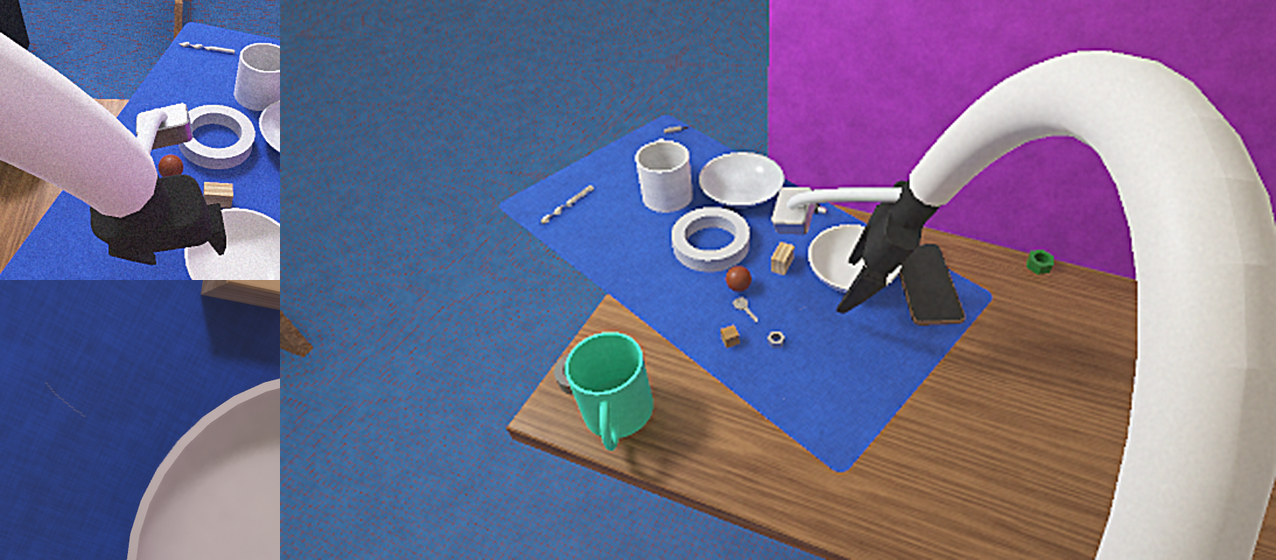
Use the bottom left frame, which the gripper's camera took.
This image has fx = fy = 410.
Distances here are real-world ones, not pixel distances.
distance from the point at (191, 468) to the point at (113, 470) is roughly 0.030 meters
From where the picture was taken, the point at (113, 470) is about 0.161 meters away.
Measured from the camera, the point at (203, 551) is 0.169 meters away.
